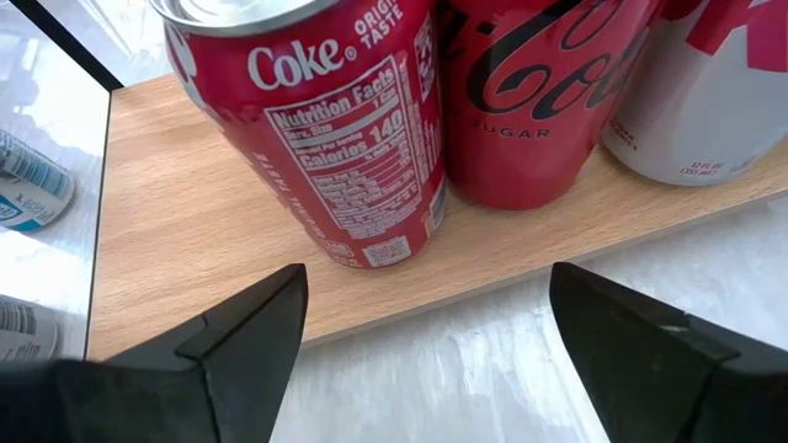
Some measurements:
**A person stands across from the camera looking straight at it. To that person, is the Diet Coke can at (698, 122) on the left or right side of the red Coca-Cola can at (304, 71)?**
left

**Applying a synthetic depth-of-field filter focused right near the lens, which would lose more detail, the Diet Coke can at (698, 122) or the red Coca-Cola can at (304, 71)?**
the Diet Coke can

**Camera's view: is rightward or leftward the way to push the red Coca-Cola can at (304, 71) so it ends up touching the Diet Coke can at (698, 122)?**
rightward

